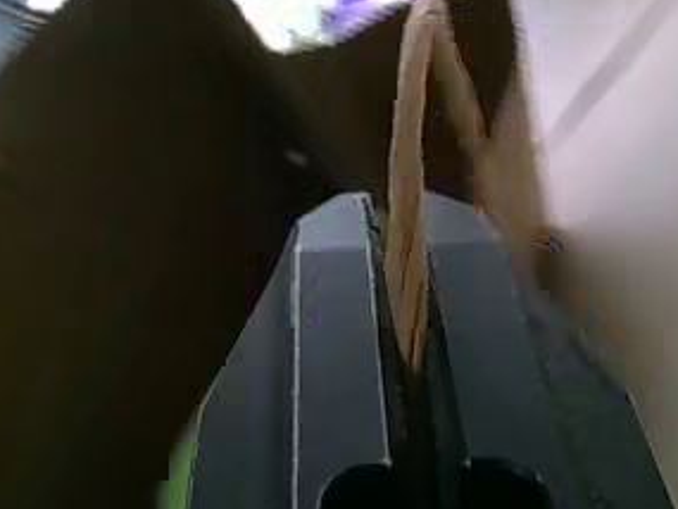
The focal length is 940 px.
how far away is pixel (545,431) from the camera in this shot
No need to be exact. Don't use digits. Seven centimetres
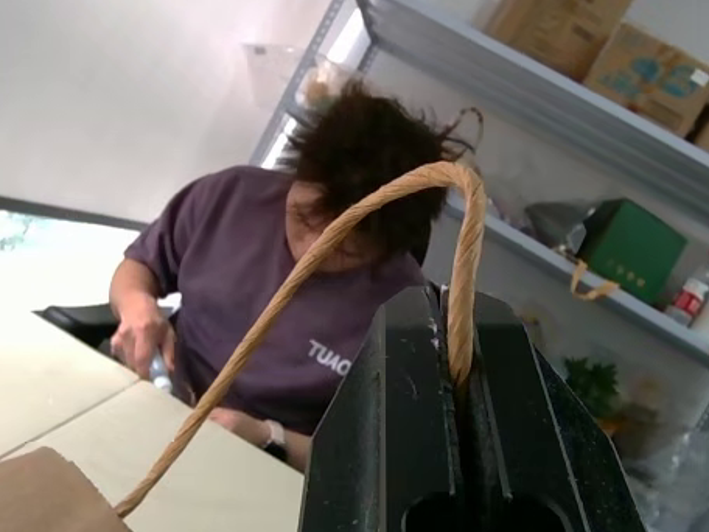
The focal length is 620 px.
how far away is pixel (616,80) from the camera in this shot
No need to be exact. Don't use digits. One hundred forty-six centimetres
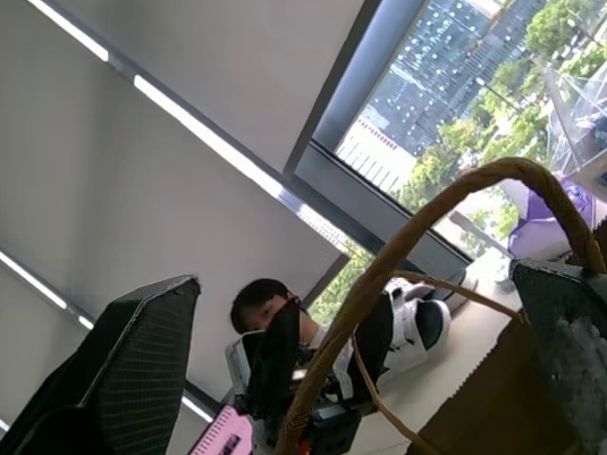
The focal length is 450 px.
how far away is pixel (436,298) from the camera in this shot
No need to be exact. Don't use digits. Seventy-five centimetres
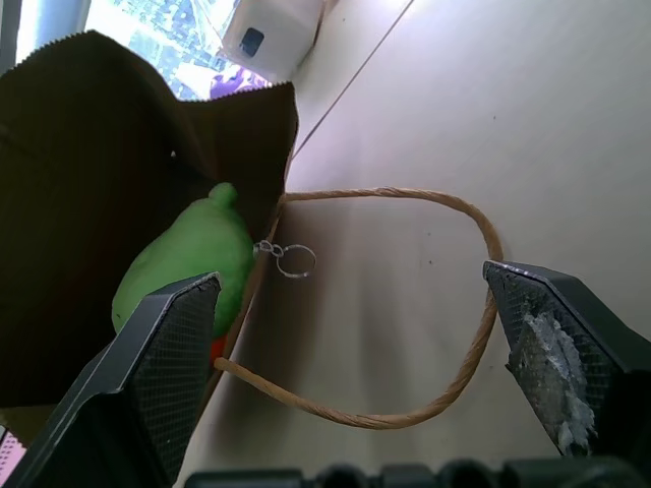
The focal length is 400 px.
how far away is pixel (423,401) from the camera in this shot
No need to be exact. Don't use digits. Twelve centimetres
